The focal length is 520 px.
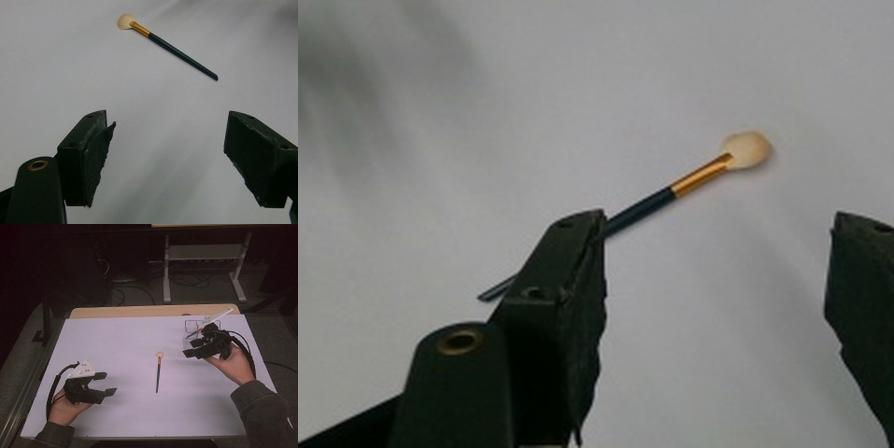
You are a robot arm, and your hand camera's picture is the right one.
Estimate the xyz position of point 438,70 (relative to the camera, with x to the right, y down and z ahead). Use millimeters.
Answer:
(-101, -99, 350)

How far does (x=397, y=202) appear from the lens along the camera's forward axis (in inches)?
12.20

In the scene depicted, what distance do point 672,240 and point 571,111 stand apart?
0.10m

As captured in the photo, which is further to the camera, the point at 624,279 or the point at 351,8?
the point at 351,8

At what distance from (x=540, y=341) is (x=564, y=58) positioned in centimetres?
28.0

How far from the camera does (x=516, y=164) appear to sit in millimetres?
300

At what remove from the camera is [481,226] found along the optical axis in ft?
0.94

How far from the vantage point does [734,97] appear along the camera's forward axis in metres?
0.28

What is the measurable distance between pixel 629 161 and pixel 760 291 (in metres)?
0.10

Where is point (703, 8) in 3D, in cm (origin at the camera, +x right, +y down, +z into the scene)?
(6.8, -13.6, 31.8)

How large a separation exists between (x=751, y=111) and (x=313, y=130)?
0.27m

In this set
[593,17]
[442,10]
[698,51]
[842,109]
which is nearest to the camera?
[842,109]

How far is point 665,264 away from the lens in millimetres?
250

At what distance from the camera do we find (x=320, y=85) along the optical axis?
37.1cm

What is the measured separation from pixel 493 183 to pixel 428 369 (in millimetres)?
239

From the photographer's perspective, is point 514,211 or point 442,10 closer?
point 514,211

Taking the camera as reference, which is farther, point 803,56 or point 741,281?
point 803,56

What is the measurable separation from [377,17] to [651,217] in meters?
0.26

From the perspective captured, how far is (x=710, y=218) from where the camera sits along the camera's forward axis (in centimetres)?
25.4

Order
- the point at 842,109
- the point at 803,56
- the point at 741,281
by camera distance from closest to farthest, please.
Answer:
the point at 741,281 → the point at 842,109 → the point at 803,56

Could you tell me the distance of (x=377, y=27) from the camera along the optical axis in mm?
385

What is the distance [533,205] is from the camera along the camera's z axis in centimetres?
28.5

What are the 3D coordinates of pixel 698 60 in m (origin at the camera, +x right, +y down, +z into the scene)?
(0.061, -0.096, 0.299)
